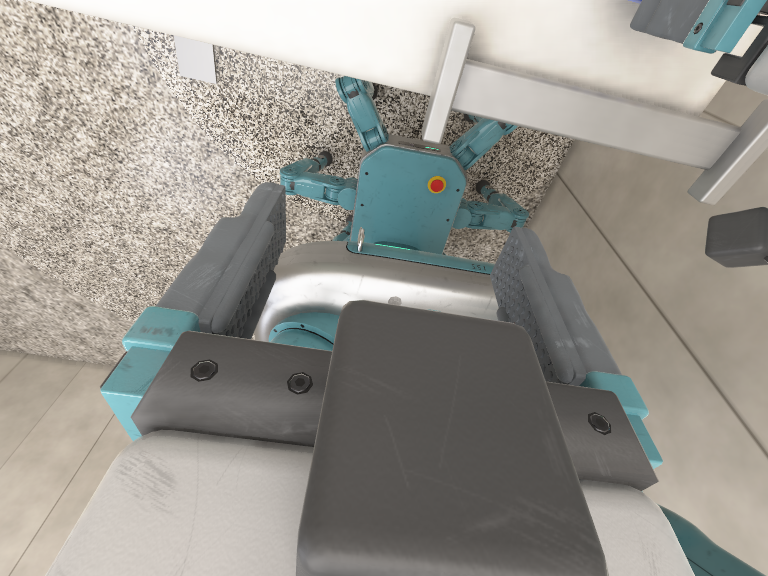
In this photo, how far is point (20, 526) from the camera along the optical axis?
144.1 centimetres

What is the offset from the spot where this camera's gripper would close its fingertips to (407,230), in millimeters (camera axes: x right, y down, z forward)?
(62, -141, 867)

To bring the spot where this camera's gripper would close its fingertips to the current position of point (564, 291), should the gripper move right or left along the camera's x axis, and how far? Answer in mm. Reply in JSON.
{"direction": "right", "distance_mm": 56}

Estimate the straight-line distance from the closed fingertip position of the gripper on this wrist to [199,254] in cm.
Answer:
8.0

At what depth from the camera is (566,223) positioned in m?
1.059

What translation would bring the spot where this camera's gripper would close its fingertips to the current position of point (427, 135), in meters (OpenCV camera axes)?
(0.033, -0.112, 0.162)

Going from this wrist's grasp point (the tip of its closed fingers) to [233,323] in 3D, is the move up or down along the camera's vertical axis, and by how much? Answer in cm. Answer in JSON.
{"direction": "down", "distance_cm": 3.4}

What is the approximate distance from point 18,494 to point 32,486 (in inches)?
1.80

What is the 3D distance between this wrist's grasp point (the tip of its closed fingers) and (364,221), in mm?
871

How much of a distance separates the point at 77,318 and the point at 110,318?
0.169m

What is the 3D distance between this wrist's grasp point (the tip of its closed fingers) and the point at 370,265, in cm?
30.5

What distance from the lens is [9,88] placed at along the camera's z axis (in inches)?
41.90

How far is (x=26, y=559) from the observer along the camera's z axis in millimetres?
1376

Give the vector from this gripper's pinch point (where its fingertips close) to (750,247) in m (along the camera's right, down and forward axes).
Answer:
(0.175, 0.004, 0.019)

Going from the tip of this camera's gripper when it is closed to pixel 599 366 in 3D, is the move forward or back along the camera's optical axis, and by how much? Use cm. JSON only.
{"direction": "back", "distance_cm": 5.9}

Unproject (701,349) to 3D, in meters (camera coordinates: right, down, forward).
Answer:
(0.534, 0.103, 0.602)

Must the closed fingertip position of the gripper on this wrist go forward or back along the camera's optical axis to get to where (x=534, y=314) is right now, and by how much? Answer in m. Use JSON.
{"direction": "back", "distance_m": 0.040}

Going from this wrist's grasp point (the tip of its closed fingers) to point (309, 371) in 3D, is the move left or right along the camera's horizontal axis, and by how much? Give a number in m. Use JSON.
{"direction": "left", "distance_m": 0.020}

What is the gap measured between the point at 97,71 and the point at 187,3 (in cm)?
106.3

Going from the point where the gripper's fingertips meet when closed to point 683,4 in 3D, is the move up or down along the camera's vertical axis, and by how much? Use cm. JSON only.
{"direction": "up", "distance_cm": 13.0}
